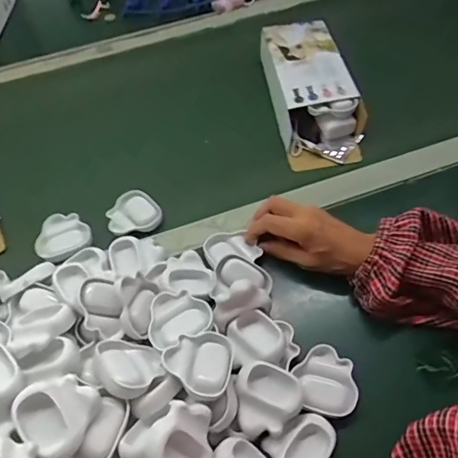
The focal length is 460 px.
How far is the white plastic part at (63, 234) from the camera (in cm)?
58.3
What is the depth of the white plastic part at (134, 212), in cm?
59.8
